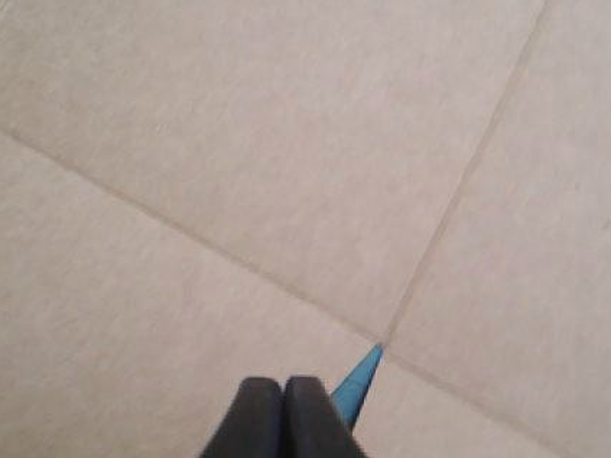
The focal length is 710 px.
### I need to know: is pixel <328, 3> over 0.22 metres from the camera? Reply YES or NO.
YES

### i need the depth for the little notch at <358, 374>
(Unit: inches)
It's about 10 inches away.

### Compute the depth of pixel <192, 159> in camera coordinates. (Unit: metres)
I'd estimate 0.26 metres.

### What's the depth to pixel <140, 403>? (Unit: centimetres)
Close to 24 centimetres.

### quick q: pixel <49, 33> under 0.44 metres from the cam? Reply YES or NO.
YES

